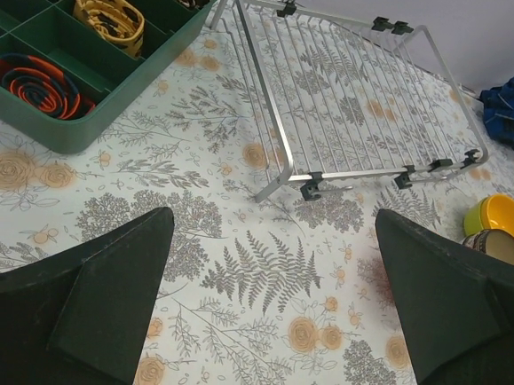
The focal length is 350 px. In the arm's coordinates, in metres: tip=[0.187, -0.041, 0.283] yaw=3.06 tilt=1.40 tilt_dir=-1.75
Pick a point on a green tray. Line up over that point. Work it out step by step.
Green tray: at (38, 27)
Spot straight below the gripper: (154, 302)
Gap right in the image ≈ -0.172 m
Gap up in the image ≈ 0.255 m
Image right, in the arm's axes = (cos(yaw), sin(yaw)) = (cos(3.06), sin(3.06)) = (-0.997, 0.082)
Image up, in the arm's axes = (-sin(yaw), cos(yaw)) = (-0.082, -0.997)
Move = gap right × image right + gap up × image up = -0.172 × (-0.997, 0.082) + 0.255 × (-0.082, -0.997) = (0.151, -0.268) m
New position = tip + move = (0.187, -0.041) + (0.151, -0.268) = (0.338, -0.309) m
Length of the move = √(0.151² + (-0.268)²) = 0.308 m
Lined up to begin with (within 0.02 m)? 0.308 ≥ 0.02, so no
